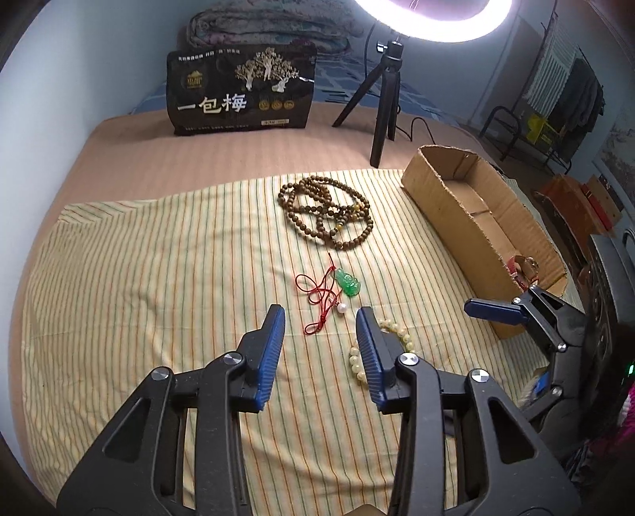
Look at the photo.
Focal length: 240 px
Can you tell how far the point at column 178, row 205 is from the camera in inches?
9.5
Can you tell how far the point at column 505, row 344 is from the camera in inches?
8.1
Can you tell how far the point at column 499, row 152 is from the camera in inches?
59.5
Can you tell how far the point at column 380, row 356 is from the camera in inches?
3.1
